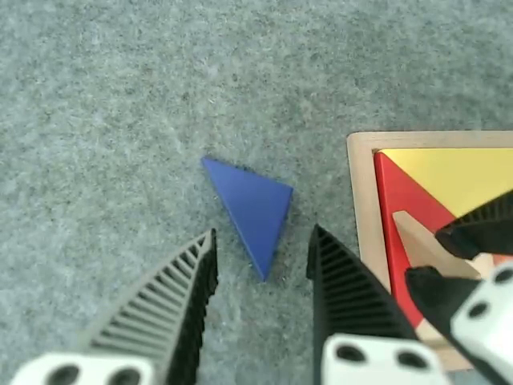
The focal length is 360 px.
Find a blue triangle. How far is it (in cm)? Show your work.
Pixel: (252, 209)
Edges: (232, 219), (292, 188)
Size in the image = √((292 − 232)² + (219 − 188)²) = 68 px
True size ≈ 3.4 cm
Distance = focal length × true size / size in the image = 360 × 3.4 / 68 = 18.0 cm
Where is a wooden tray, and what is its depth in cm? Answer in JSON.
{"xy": [361, 193], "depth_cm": 18.9}
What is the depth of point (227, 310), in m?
0.172
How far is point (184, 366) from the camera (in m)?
0.086
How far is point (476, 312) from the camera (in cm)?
8.4
